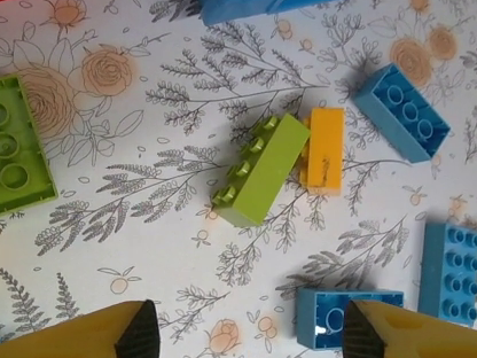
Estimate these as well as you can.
- If the blue brick at (x=451, y=265) should be pushed toward the green brick at (x=270, y=156), do the fingers go on its left or right side in the camera image?
A: right B: left
- A
- If a detector's box for the blue brick at (x=451, y=265) landed squarely on the green brick at (x=270, y=156), is the box displaced to the left or right of where it belongs?
A: left B: right
- A
- Would a gripper starting at the right edge of the image have less or more risk of hitting the blue block at (x=390, y=100) than one at the left edge?
A: less B: more
- B
